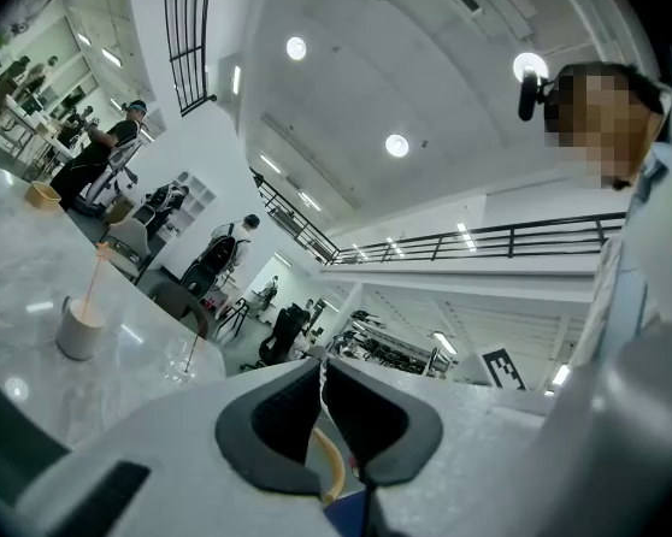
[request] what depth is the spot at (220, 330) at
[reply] It's about 298 centimeters away.
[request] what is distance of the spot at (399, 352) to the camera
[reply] Estimated at 256 centimeters.
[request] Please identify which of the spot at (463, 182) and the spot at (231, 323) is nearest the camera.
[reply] The spot at (231, 323) sits closer.
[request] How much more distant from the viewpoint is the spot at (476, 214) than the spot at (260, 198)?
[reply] 119 centimeters.
